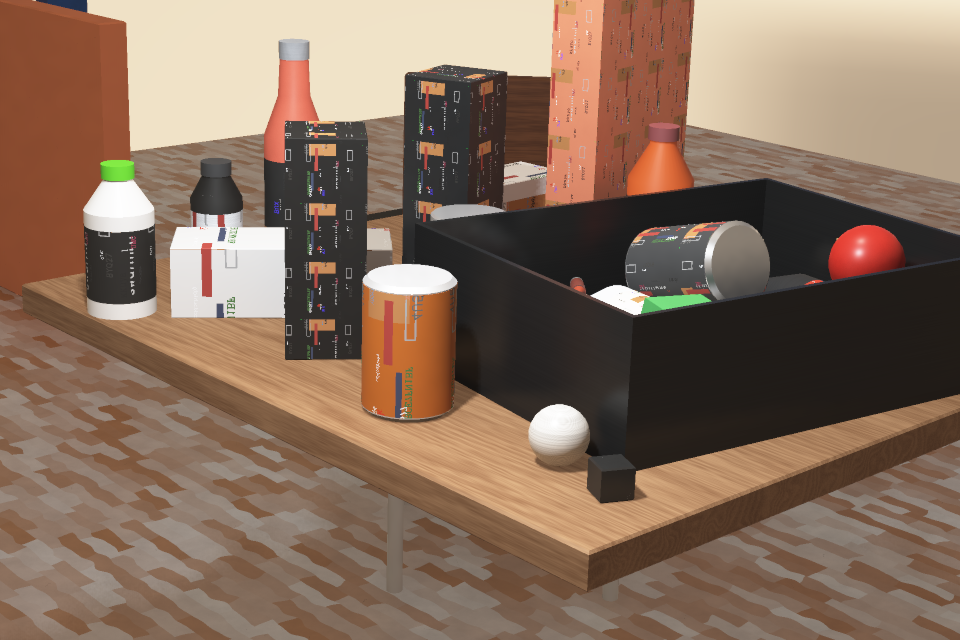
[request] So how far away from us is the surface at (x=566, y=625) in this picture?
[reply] 2.88m.
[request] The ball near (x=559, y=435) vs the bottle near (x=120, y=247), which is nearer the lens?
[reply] The ball.
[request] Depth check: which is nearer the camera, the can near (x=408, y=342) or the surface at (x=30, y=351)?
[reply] The can near (x=408, y=342).
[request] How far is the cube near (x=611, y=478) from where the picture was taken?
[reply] 1.18m.
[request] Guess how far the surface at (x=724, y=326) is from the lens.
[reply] 1.26m.
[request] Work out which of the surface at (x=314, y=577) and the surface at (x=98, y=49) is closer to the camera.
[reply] The surface at (x=314, y=577).
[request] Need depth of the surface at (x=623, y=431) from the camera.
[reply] 1.23m.
